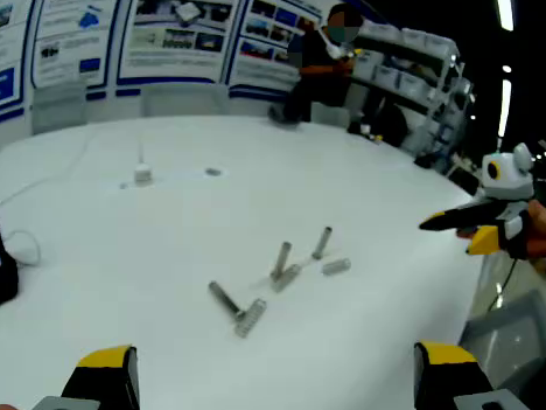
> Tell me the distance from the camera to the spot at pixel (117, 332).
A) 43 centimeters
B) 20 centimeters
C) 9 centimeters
B) 20 centimeters
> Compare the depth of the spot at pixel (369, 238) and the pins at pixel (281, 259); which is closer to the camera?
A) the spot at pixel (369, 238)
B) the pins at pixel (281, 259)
B) the pins at pixel (281, 259)
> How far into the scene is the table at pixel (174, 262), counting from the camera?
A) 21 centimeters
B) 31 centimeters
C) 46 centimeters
B) 31 centimeters
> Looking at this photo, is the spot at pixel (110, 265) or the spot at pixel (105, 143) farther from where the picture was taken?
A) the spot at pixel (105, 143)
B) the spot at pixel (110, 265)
A) the spot at pixel (105, 143)
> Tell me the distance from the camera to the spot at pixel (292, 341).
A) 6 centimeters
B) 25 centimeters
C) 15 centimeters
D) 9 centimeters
B) 25 centimeters
